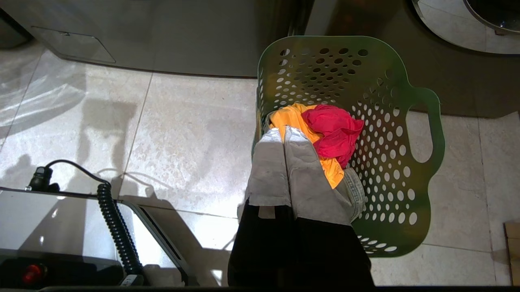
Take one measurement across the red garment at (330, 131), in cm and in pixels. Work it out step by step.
Physical span ≈ 13.4 cm
Edge pixels: (302, 117), (354, 144)
Span in the image = √((354 − 302)² + (144 − 117)²) = 59 px
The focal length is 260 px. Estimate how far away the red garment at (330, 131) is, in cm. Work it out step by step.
Distance from the camera = focal length × physical span ÷ span in the image = 260 × 13.4 ÷ 59 = 59.1 cm
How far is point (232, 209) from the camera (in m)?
0.671
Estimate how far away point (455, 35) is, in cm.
46.8
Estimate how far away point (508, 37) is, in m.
0.456
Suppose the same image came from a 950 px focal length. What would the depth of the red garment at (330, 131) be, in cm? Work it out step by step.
Distance from the camera = focal length × physical span ÷ span in the image = 950 × 13.4 ÷ 59 = 215.8 cm
